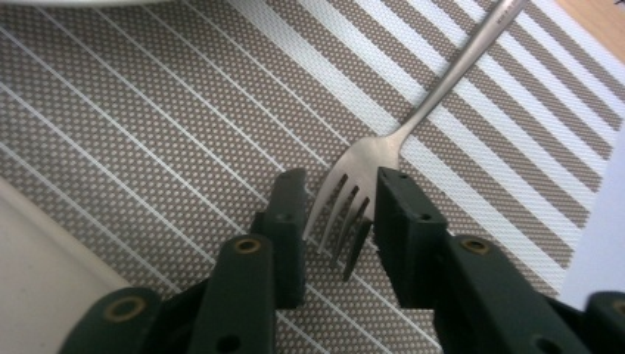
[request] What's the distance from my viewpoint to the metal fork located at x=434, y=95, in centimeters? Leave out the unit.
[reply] 13.5
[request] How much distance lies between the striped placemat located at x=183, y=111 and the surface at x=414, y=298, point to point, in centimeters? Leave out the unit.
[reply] 8.9
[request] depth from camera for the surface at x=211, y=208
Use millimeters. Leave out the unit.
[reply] 101
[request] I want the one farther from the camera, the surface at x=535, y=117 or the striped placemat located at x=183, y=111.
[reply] surface at x=535, y=117
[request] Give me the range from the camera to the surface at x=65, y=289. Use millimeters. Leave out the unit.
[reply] 83
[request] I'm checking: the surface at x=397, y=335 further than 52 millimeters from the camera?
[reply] Yes
